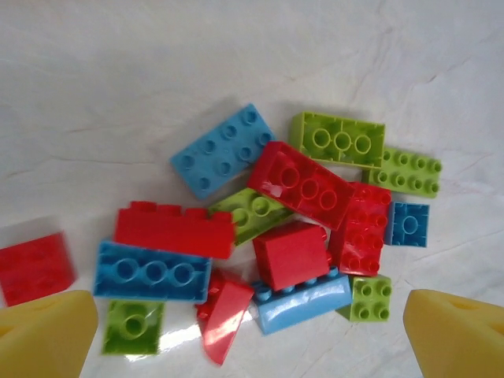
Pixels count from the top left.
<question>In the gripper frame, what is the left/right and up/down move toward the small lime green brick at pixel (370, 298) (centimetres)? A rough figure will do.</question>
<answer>9 cm to the right and 9 cm down</answer>
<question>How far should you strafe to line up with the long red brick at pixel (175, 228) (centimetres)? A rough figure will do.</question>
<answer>4 cm to the left</answer>
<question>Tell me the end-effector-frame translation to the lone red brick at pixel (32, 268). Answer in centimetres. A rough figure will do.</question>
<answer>12 cm to the left, 4 cm down and 6 cm forward</answer>
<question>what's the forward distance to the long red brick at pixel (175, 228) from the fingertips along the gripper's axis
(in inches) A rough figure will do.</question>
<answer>~3 in</answer>
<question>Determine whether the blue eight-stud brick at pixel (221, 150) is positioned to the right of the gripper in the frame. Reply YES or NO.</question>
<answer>NO</answer>
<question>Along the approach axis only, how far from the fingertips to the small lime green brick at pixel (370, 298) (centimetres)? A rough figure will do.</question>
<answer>~9 cm</answer>
